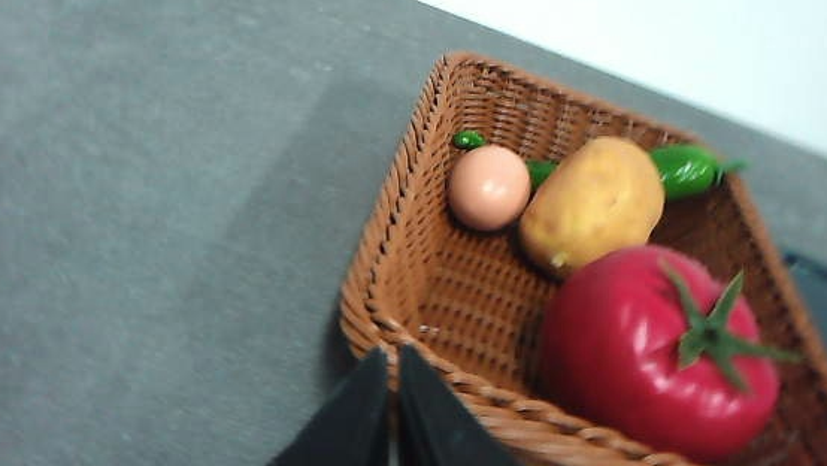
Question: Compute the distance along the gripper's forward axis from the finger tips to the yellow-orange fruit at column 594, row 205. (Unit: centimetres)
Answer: 19.4 centimetres

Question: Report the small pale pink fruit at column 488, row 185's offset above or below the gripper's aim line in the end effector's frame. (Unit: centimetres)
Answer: 4.0 centimetres down

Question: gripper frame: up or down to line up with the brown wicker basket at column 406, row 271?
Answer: down

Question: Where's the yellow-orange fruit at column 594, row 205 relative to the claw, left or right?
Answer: right

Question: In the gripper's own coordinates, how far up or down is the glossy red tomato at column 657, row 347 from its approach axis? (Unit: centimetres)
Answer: 5.7 centimetres down

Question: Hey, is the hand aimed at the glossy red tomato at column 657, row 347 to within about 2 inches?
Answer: no

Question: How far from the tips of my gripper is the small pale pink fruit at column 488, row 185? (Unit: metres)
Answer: 0.227 metres

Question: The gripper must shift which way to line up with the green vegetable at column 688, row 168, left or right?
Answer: right

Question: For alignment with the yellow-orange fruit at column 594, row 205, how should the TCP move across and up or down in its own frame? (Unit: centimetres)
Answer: 9.4 centimetres right, 4.2 centimetres down

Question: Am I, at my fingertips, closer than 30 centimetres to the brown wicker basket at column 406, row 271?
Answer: yes

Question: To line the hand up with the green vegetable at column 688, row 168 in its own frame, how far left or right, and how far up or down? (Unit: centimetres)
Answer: 17.2 centimetres right, 4.9 centimetres down

